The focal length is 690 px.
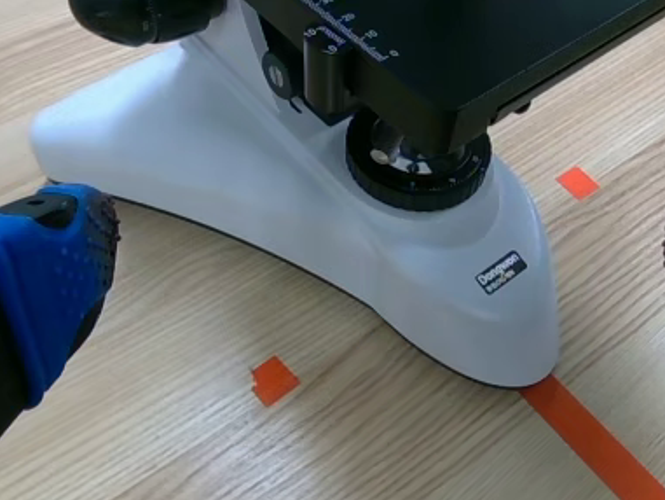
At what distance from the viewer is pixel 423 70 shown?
0.601ft

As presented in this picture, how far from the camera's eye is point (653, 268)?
14.65 inches

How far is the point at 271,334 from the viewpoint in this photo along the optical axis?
1.129 feet

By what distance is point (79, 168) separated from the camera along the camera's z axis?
373 millimetres

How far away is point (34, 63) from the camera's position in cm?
46.0

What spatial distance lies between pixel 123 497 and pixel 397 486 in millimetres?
118

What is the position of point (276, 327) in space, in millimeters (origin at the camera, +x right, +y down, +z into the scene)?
(-28, 39, 347)

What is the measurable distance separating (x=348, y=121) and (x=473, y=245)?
3.24 inches

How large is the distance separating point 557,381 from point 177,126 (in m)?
0.229

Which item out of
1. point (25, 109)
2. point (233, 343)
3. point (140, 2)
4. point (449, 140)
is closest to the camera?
point (449, 140)

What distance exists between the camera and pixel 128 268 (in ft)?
1.196

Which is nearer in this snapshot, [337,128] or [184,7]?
[184,7]

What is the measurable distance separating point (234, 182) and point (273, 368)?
92 millimetres

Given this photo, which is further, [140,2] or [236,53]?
[236,53]

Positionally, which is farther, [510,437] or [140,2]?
[510,437]

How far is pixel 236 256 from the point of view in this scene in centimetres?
37.1

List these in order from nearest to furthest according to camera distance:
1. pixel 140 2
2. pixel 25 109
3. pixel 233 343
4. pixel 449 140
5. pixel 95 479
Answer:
pixel 449 140
pixel 140 2
pixel 95 479
pixel 233 343
pixel 25 109

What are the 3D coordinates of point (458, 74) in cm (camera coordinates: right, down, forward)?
(3.4, -4.7, 18.2)

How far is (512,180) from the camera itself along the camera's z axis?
32.1 cm

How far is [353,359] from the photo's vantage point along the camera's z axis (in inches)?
13.28

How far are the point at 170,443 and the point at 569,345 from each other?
0.650 ft

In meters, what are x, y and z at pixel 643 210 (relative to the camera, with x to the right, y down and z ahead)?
(0.180, -0.023, 0.396)

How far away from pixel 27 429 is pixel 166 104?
0.566 feet
